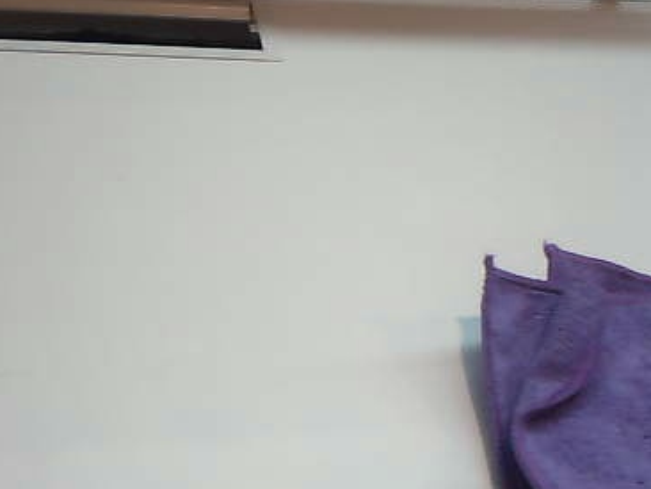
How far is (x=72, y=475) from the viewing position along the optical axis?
0.25 m

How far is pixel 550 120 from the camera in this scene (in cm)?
49.7

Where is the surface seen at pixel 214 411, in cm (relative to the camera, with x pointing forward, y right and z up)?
(27.4, -3.8, -5.7)

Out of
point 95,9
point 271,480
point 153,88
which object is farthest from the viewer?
point 95,9

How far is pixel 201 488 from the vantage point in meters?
0.25

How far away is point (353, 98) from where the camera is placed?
1.625ft

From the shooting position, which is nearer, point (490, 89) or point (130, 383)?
point (130, 383)

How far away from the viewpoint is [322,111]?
1.565 feet

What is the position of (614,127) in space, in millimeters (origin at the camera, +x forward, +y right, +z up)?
(495, 177, 72)

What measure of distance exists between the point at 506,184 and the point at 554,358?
162 mm

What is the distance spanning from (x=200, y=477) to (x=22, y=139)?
23.7cm

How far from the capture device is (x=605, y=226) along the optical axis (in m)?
0.40

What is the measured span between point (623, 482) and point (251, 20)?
44.4 centimetres

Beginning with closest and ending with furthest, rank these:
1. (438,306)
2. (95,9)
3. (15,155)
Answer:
(438,306)
(15,155)
(95,9)

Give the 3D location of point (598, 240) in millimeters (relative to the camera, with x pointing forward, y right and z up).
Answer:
(387, 132, 2)

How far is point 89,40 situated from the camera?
1.743ft

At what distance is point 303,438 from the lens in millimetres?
269

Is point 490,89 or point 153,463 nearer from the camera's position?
point 153,463

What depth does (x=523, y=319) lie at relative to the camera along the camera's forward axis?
302mm

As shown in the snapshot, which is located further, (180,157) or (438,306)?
(180,157)

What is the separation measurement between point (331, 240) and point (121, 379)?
4.82 inches

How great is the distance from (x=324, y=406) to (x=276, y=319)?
50 mm

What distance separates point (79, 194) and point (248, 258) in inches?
3.58
